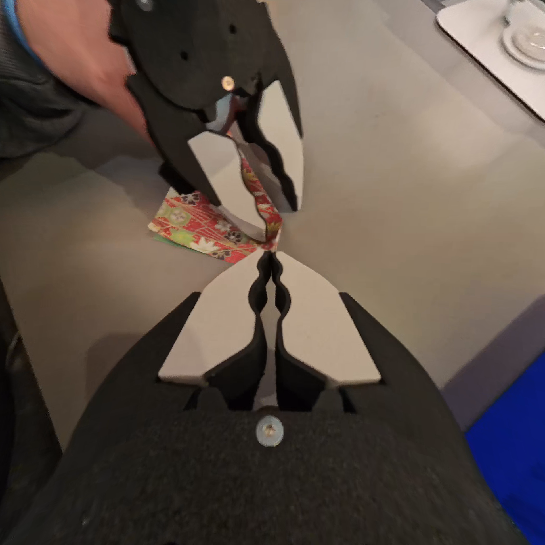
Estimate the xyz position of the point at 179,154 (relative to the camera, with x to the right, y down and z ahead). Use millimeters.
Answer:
(-52, -66, 128)

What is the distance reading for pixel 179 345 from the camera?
72 mm

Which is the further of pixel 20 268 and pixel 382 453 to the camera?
pixel 20 268

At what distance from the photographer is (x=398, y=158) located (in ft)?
0.785

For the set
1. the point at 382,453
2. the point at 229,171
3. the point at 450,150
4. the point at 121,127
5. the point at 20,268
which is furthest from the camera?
the point at 450,150

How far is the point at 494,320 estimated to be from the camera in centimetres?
19.6

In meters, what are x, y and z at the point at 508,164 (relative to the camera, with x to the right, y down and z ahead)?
(0.255, -0.116, 0.247)

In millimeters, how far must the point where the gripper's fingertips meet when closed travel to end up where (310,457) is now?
109

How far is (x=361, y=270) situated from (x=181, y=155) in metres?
0.162

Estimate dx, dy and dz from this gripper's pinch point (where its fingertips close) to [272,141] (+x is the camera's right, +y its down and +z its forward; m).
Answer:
(0.001, -0.080, 0.015)

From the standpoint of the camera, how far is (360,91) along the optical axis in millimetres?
263

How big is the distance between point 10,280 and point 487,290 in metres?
0.395

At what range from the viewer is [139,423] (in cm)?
5.3

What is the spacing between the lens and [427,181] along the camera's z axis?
233mm

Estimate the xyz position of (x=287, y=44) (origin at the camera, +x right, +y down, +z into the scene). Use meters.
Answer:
(0.018, -0.276, 0.277)

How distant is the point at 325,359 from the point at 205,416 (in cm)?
3.6

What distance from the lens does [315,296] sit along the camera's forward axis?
0.304 ft

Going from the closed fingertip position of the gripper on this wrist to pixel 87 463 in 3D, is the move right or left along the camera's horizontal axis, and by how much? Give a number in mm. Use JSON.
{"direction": "left", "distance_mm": 38}

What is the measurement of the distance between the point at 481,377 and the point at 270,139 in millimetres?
243

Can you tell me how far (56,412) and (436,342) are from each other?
11.20 inches

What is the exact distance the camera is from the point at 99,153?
0.214 meters

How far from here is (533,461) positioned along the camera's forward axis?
0.121 m

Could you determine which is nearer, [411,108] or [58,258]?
[58,258]

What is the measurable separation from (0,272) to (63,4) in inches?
7.17

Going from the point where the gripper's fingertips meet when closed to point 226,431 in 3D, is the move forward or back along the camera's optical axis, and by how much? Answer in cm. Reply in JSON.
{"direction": "back", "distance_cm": 9.4}

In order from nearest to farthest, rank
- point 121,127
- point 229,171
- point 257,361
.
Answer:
point 257,361, point 229,171, point 121,127

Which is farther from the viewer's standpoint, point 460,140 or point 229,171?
point 460,140
